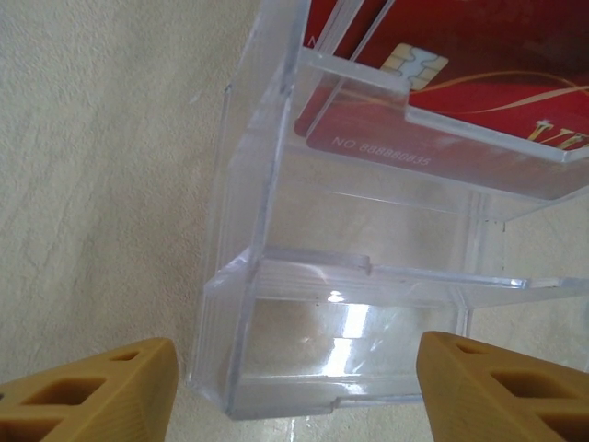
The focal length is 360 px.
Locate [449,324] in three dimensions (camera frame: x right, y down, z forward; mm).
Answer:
(63, 42, 142)

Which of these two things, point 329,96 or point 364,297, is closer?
point 329,96

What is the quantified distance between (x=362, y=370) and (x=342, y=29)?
11.3 cm

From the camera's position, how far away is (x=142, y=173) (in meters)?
0.103

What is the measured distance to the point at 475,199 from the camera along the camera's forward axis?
0.144 metres

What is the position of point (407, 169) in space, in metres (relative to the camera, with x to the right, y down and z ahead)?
(0.031, -0.013, 0.096)

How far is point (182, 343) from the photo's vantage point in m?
0.109

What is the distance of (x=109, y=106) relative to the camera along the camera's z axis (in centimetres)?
10.0

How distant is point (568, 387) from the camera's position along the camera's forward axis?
6.4 cm

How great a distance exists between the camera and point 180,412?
10.9 cm

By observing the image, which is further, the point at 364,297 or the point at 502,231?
the point at 502,231

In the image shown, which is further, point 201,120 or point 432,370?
point 201,120

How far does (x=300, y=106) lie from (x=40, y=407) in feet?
0.238

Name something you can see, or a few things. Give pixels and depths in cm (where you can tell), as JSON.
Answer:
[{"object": "counter", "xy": [101, 166], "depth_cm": 10.0}, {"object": "clear plastic case", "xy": [350, 304]}]

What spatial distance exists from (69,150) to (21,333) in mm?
51

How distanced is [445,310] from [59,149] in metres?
0.143

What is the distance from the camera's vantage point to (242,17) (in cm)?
11.0

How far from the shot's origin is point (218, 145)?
0.360ft
